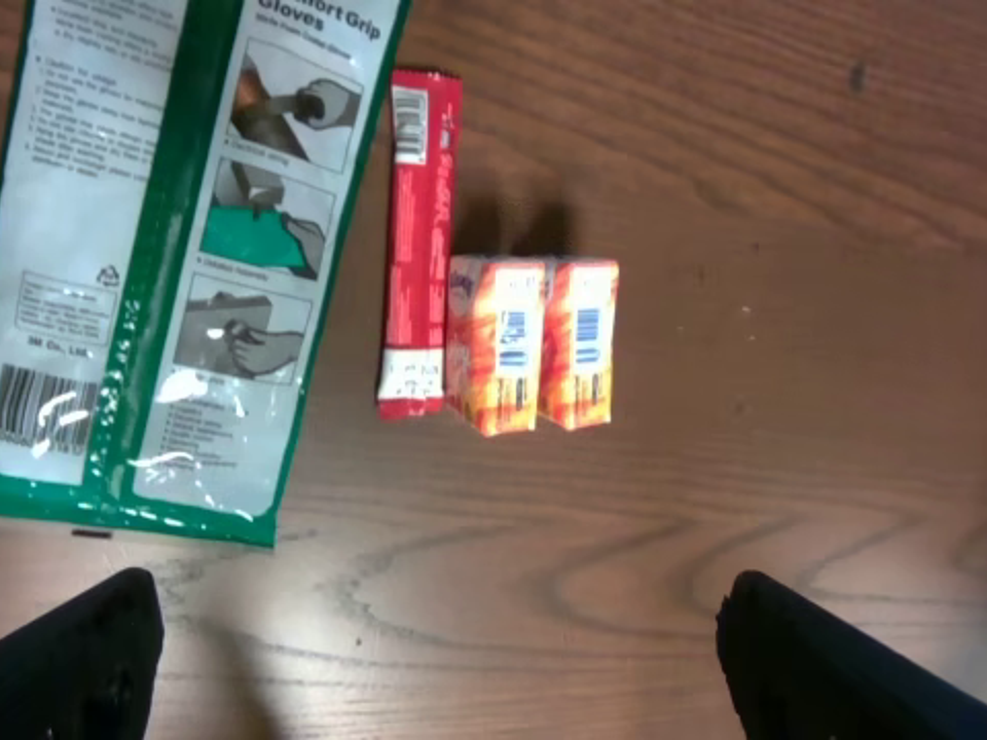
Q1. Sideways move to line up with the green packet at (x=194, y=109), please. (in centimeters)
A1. left: 9.4 cm

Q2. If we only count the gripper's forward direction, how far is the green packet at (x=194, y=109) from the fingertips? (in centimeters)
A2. 20.7 cm

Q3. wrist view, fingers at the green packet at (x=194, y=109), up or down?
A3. up

